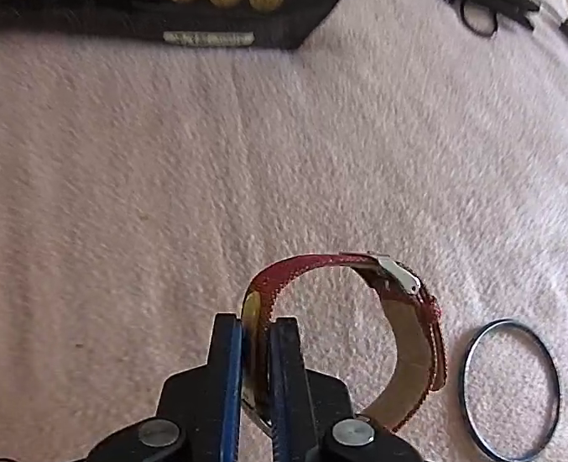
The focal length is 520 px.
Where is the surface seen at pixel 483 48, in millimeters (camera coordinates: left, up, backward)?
(-153, 135, -354)

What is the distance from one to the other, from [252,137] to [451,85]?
15.5cm

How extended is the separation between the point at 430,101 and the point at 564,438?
20.7 centimetres

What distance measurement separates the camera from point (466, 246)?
25.2cm

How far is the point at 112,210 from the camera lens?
0.639 ft

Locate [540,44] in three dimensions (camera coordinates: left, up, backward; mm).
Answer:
(-230, 160, -397)

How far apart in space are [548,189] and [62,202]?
0.28m

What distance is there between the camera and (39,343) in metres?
0.16

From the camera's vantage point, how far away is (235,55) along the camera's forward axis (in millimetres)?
258

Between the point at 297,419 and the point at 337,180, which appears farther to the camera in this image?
the point at 337,180

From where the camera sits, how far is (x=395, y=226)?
0.24 metres

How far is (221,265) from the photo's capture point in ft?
0.66

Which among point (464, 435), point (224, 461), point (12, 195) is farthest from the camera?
point (464, 435)

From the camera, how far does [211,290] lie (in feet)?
0.64

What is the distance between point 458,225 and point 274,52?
134mm

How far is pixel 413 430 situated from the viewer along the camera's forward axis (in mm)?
198

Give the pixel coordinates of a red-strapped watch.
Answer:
(384, 334)

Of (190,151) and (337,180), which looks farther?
(337,180)
